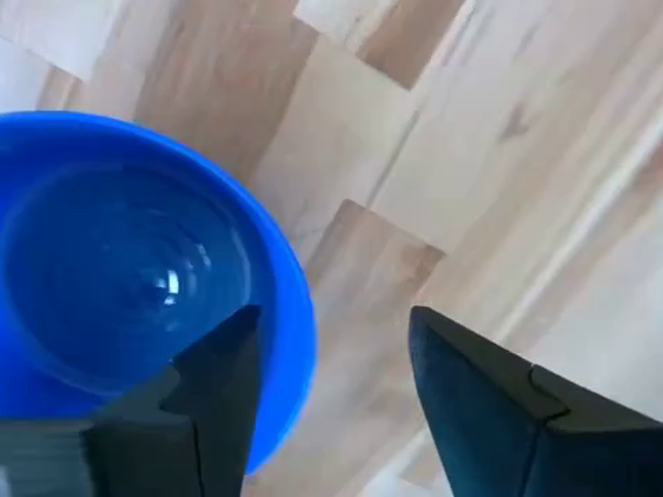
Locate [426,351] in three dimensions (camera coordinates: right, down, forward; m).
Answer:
(0.020, 0.022, 0.095)

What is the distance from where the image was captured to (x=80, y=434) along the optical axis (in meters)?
0.03

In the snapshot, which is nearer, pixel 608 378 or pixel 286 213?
pixel 286 213

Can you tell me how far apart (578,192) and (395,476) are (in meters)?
0.14

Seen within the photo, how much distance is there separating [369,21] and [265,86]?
0.04 metres

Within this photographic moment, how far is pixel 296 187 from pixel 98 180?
6.1 centimetres

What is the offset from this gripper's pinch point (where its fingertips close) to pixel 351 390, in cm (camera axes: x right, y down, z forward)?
(0.5, 3.5, 6.5)

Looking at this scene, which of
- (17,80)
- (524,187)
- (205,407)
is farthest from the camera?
(524,187)

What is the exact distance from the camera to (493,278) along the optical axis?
16.3cm

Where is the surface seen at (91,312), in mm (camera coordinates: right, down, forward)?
(-82, 22, 147)

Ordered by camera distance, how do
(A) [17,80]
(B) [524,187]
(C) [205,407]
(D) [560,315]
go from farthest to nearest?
(D) [560,315] → (B) [524,187] → (A) [17,80] → (C) [205,407]

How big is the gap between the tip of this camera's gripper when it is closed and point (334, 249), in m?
0.05

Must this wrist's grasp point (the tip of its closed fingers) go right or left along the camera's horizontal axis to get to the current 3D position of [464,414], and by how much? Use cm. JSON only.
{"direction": "right", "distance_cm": 2.0}

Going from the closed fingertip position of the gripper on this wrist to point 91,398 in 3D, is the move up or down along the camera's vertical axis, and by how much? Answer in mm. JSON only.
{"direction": "down", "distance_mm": 32}

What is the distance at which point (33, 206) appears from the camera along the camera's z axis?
0.426 ft

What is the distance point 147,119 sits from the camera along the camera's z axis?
0.428 feet

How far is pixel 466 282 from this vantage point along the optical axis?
0.16 metres

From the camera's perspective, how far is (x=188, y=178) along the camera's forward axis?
0.13 meters

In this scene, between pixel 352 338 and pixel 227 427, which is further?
pixel 352 338

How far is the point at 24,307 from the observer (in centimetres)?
14.0

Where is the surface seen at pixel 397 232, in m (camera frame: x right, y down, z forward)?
(0.022, -0.005, 0.152)

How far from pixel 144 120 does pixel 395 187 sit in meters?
0.08

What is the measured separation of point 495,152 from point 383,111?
0.04 meters

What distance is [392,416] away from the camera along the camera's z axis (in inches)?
7.14

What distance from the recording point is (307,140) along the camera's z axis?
138mm

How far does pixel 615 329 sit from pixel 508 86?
4.09 inches

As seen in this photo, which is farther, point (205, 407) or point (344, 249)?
point (344, 249)
